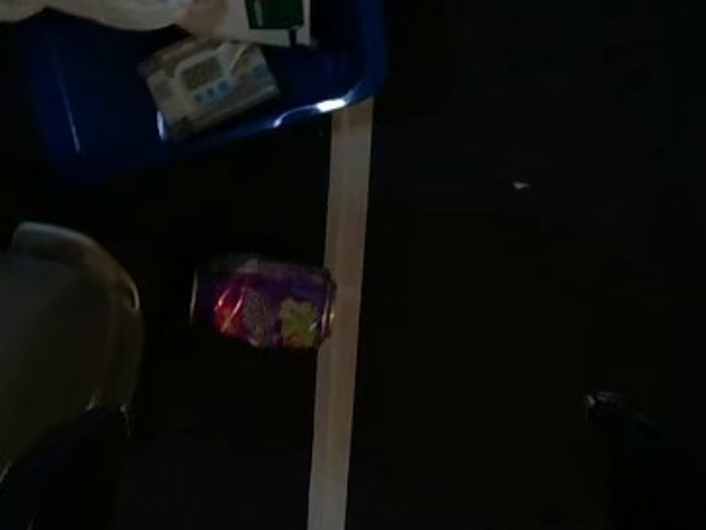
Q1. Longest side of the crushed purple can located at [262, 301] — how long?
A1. approximately 10.3 cm

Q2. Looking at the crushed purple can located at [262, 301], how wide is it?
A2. approximately 6.5 cm

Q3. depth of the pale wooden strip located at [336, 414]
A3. approximately 62.7 cm

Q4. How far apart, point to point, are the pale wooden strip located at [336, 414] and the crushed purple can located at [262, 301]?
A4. approximately 12.5 cm

